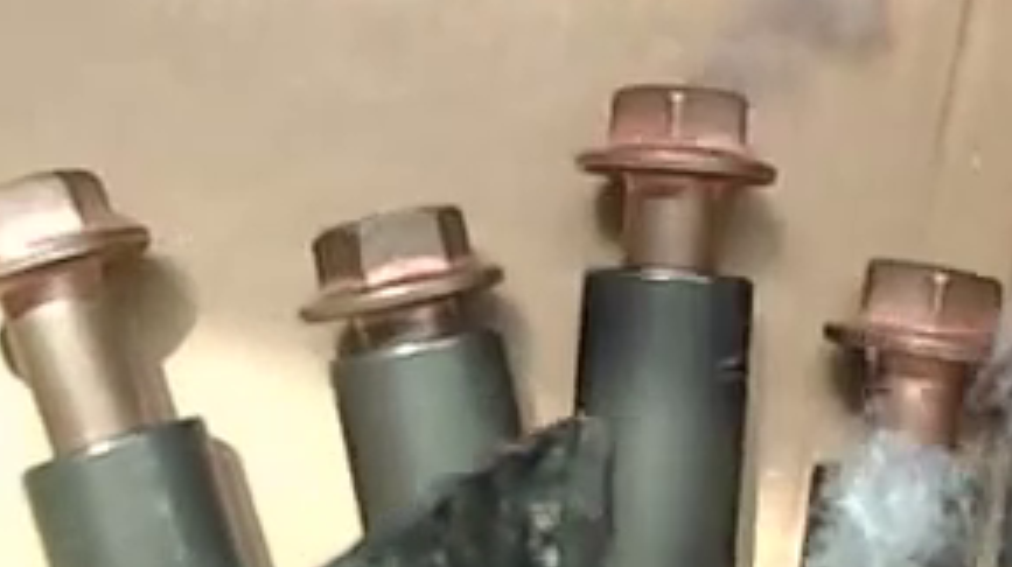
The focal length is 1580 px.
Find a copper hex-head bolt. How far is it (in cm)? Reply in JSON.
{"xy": [33, 243], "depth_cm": 15.2}
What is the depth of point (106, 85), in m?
0.172
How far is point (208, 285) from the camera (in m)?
0.170
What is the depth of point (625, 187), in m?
0.173
